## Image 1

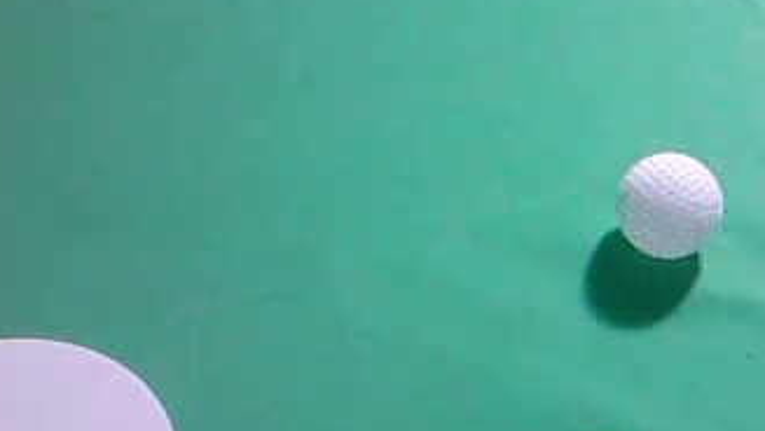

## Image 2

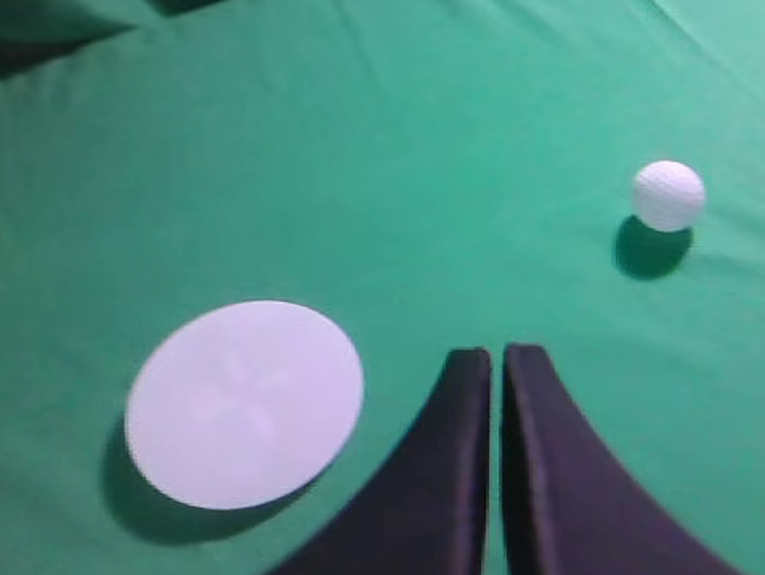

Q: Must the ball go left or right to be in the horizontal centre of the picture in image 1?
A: left
